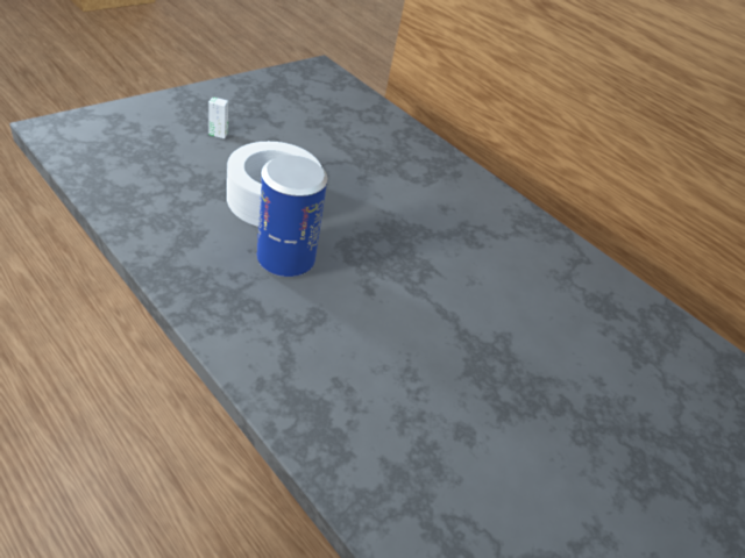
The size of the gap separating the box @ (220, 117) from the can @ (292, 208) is 21.6 centimetres.
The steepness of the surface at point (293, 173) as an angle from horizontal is 0°.
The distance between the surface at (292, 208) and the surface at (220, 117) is 29.1 centimetres.
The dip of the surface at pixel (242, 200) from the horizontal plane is 90°.
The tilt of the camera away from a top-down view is 46°.
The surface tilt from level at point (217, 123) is 90°.
